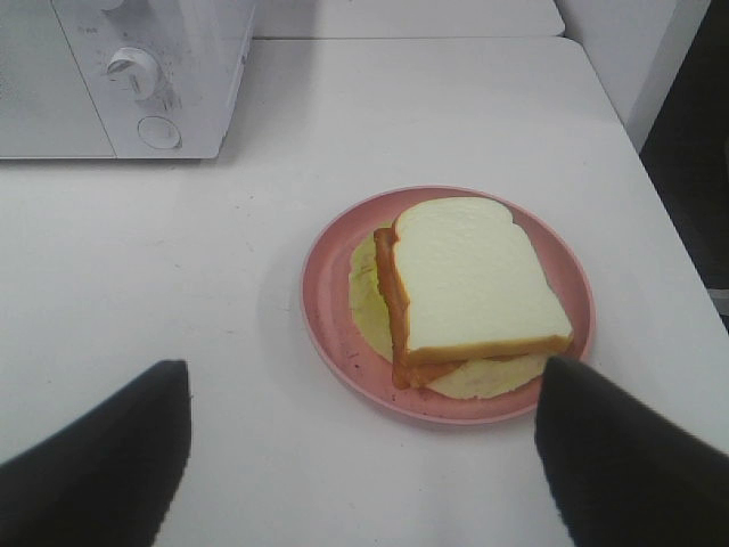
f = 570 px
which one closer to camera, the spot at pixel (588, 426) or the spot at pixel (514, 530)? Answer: The spot at pixel (588, 426).
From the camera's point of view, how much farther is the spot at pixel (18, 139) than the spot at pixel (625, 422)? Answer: 420 mm.
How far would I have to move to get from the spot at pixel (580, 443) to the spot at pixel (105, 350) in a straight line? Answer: 381 mm.
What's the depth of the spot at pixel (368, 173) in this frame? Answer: 535 mm.
